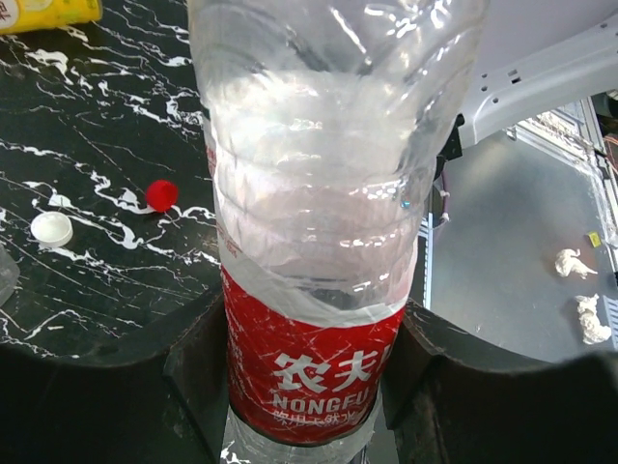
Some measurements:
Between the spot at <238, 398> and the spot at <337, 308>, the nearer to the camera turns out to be the spot at <337, 308>.
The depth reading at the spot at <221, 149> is 3.0 inches.
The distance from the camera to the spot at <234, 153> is 2.9 inches.
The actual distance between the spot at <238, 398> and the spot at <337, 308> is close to 1.9 inches.
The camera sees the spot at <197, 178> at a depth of 17.0 inches.
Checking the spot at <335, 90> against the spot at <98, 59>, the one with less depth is the spot at <335, 90>.
